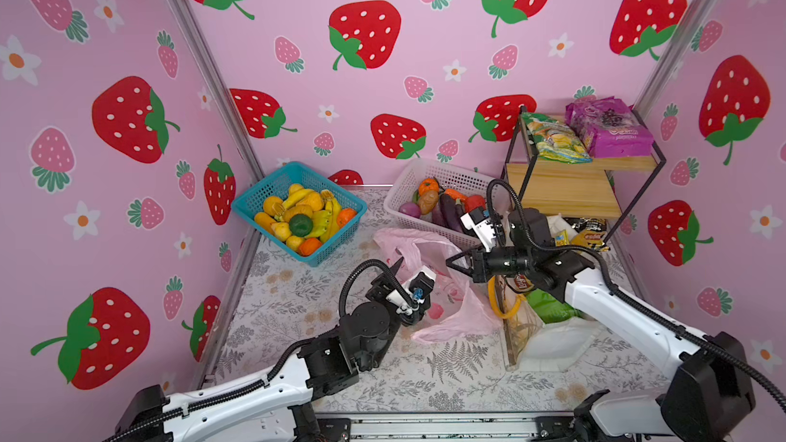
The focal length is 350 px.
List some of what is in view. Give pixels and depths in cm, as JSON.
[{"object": "brown potato", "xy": [428, 199], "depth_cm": 111.5}, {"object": "small orange pumpkin", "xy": [427, 184], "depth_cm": 117.5}, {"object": "purple onion", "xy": [411, 209], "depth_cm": 111.3}, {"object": "green yellow snack bag", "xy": [555, 141], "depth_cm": 80.0}, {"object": "green lime", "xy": [301, 225], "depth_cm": 101.1}, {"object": "purple snack bag", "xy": [609, 127], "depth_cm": 78.9}]
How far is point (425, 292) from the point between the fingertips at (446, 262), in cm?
21.4
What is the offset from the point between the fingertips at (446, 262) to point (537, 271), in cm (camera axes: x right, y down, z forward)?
14.3, -0.3, -16.0
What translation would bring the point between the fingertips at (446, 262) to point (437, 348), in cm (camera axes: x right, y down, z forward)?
-1.2, 23.0, 11.8
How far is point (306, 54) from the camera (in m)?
0.928
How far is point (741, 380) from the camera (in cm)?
43.2
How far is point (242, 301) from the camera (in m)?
0.970
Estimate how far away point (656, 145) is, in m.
0.815
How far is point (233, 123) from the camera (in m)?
1.035
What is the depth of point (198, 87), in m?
0.918
